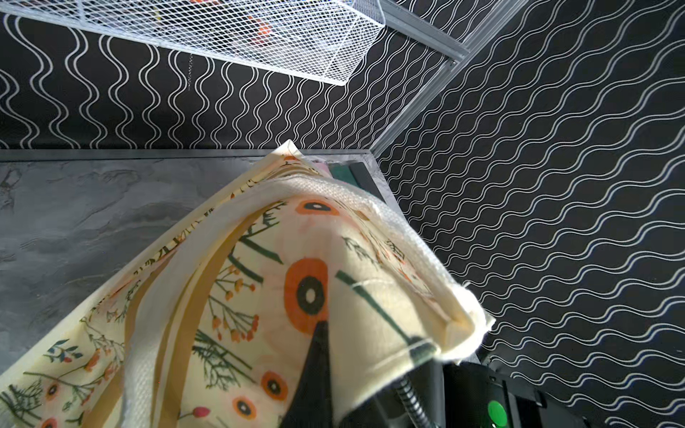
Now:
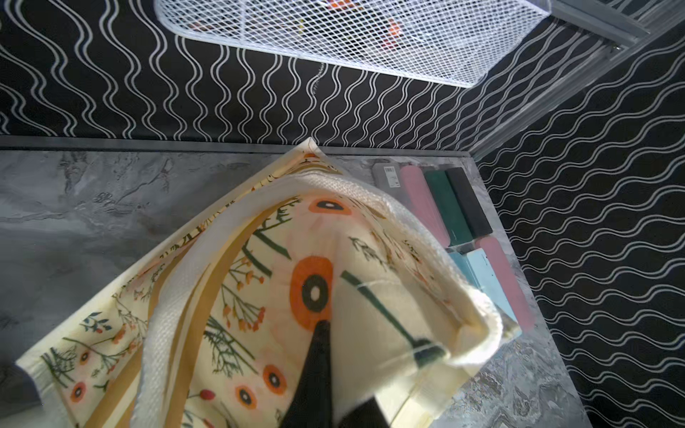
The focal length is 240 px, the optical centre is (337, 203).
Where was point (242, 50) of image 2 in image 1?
[106, 38]
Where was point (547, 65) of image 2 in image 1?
[412, 74]
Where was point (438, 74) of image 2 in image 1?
[310, 71]
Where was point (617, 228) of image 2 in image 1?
[472, 197]
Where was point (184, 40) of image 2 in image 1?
[19, 20]
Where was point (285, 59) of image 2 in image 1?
[163, 52]
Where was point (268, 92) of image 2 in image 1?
[149, 91]
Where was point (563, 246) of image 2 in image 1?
[443, 218]
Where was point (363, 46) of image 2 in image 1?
[230, 41]
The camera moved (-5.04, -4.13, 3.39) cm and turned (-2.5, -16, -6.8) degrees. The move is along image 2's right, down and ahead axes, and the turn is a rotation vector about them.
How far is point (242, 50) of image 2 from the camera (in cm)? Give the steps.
Same point in image 1: (106, 38)
Lens distortion: small, but non-square pixels can throw off triangulation
Depth ≈ 37.6 cm
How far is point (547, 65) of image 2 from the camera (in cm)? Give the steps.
Same point in image 1: (412, 74)
Lens distortion: small, but non-square pixels can throw off triangulation
Depth ≈ 55.8 cm
